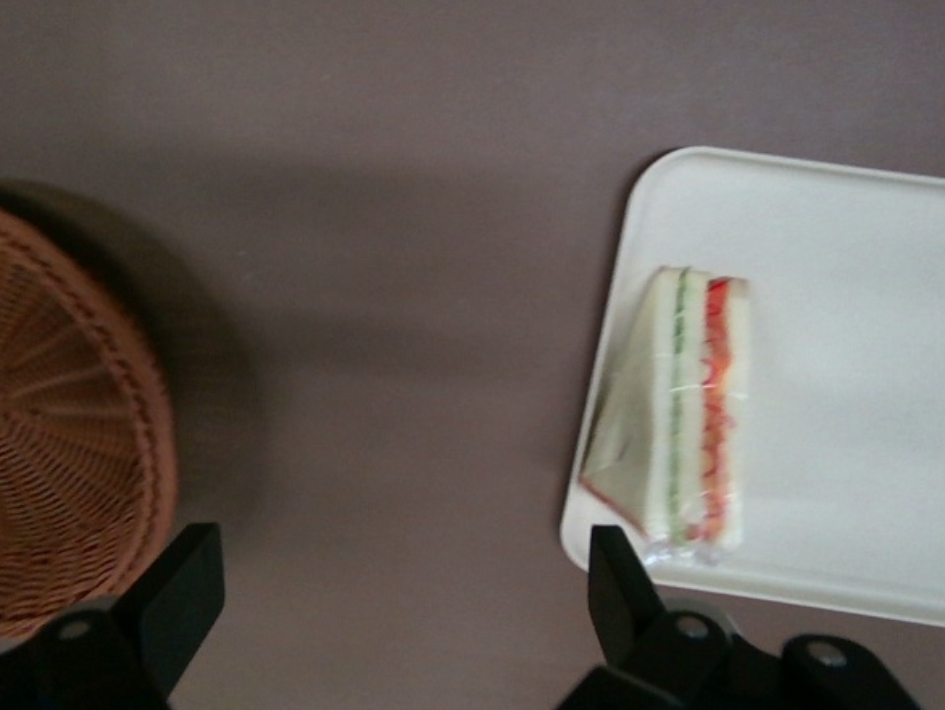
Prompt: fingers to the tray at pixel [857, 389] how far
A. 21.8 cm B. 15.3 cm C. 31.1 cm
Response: C

